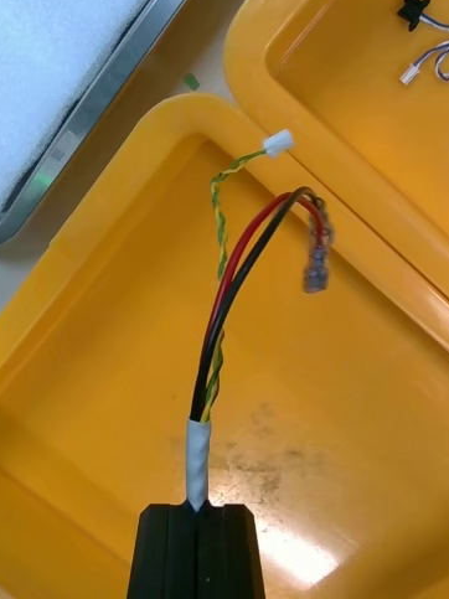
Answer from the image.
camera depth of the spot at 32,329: 22.2 cm
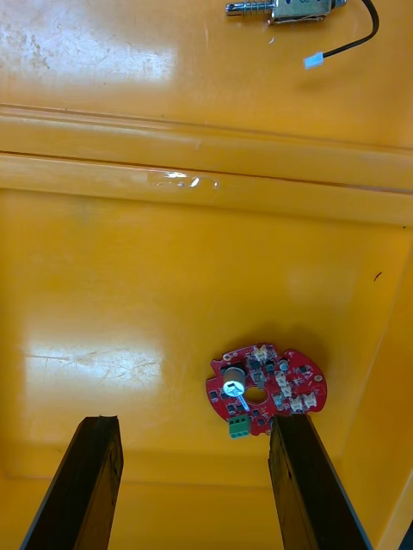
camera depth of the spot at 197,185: 15.0 cm
